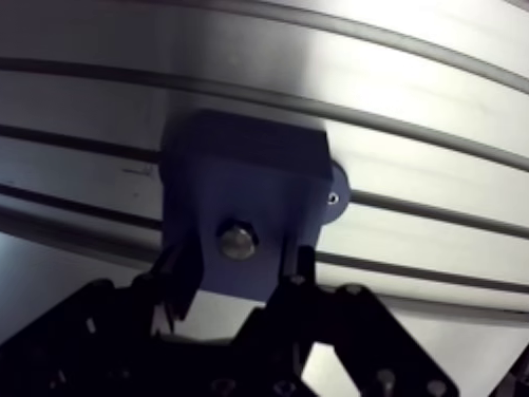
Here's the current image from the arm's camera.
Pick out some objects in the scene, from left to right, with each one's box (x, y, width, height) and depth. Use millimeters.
dark blue block: [159, 111, 174, 190], 167 mm
metal hex bolt: [219, 221, 40, 40], 177 mm

